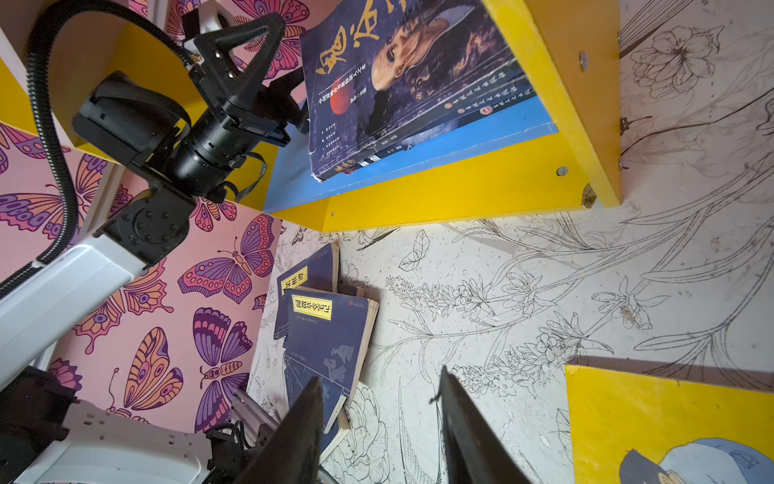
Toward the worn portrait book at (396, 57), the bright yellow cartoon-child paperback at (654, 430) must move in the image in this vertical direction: up.
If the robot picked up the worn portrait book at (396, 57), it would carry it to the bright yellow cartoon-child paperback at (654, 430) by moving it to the right in the frame.
